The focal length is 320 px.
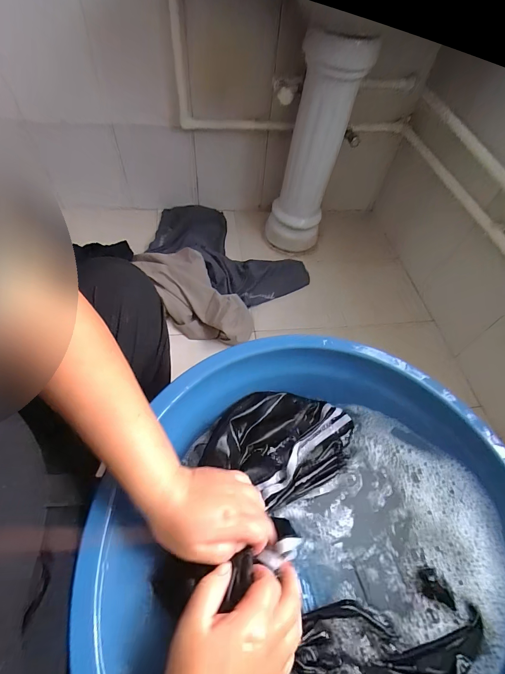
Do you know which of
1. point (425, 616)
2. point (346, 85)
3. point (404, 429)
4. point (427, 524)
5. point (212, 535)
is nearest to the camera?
point (212, 535)

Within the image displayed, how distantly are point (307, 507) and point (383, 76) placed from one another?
1.089 metres

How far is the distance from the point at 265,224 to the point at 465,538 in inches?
45.69

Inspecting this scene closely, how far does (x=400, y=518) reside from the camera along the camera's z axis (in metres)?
0.409

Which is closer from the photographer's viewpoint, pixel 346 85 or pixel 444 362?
pixel 346 85

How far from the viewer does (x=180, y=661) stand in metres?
0.234

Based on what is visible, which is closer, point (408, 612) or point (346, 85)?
point (408, 612)

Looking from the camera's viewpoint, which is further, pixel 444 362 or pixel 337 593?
pixel 444 362

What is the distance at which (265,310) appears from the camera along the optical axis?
1058mm

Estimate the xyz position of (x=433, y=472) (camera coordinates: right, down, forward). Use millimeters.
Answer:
(242, 181, 432)

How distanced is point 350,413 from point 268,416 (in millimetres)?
131

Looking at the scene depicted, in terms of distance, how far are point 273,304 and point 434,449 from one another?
68.4 cm

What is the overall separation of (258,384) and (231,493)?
18.3 cm

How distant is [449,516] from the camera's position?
40.1 cm

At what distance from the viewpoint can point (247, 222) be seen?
1335mm

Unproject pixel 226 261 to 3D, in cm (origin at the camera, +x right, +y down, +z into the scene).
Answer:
(-9.0, -25.8, 110.4)

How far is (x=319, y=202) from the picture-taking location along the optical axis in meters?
1.085

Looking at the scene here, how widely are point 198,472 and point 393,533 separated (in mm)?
262

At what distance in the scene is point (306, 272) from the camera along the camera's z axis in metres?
1.120

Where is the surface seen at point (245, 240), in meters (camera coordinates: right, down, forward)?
(-0.029, -0.393, 1.316)

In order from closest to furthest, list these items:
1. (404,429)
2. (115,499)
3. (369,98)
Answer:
(115,499), (404,429), (369,98)

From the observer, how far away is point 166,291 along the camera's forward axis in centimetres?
94.4

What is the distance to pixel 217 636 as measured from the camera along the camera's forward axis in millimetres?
240
